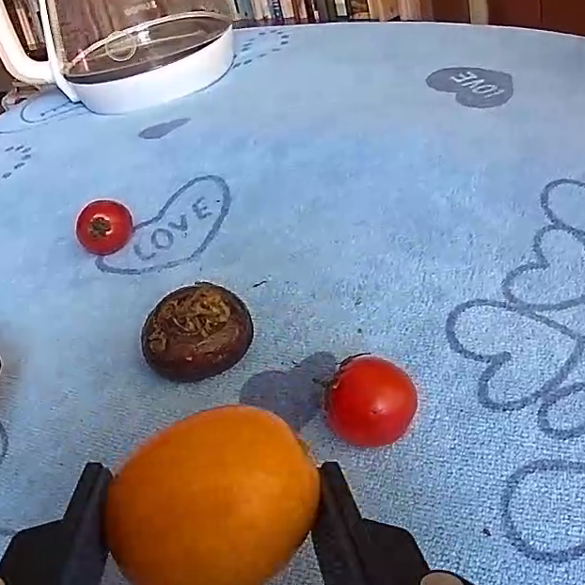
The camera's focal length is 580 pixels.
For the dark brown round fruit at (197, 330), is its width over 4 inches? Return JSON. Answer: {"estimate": false}
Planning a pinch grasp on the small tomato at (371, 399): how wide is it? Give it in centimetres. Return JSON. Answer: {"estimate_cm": 2.9}
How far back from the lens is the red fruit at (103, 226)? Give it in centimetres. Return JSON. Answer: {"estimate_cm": 27.9}
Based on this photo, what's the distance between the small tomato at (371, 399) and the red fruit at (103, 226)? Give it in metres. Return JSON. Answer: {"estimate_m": 0.168}
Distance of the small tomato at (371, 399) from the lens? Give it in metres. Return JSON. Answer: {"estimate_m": 0.163}
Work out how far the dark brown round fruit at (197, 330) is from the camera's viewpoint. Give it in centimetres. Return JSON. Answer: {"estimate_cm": 20.5}
